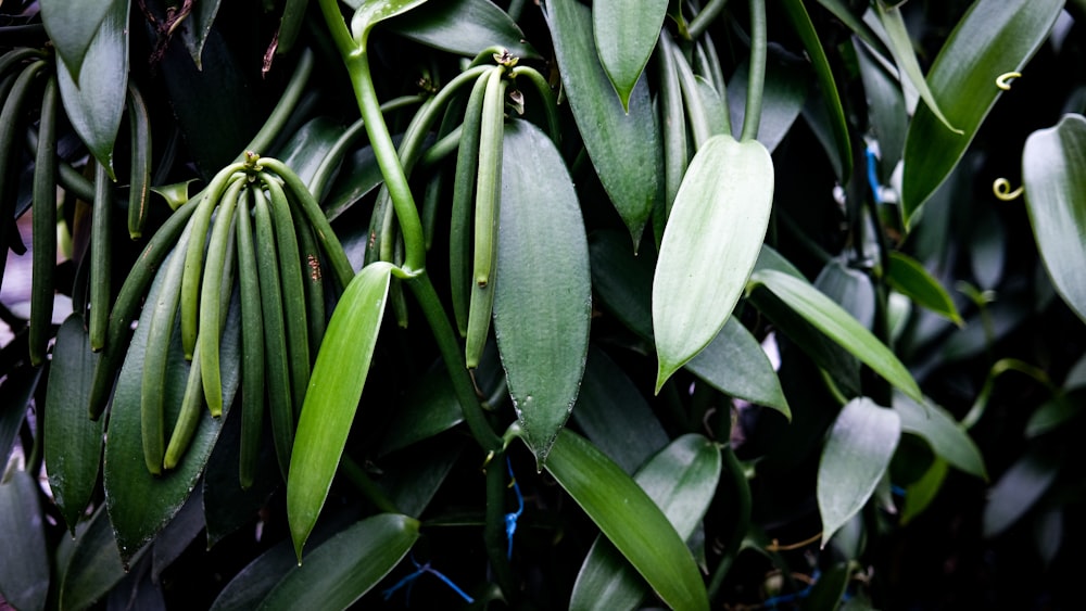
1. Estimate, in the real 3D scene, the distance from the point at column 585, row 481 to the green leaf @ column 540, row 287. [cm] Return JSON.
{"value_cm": 12.8}
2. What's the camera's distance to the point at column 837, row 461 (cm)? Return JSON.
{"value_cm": 76.0}
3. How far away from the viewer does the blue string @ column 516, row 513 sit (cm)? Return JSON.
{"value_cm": 70.1}
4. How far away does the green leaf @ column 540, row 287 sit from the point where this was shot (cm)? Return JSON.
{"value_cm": 59.4}
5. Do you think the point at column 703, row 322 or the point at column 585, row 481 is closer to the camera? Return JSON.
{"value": "point at column 703, row 322"}
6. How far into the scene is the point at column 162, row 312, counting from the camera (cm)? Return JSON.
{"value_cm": 58.3}
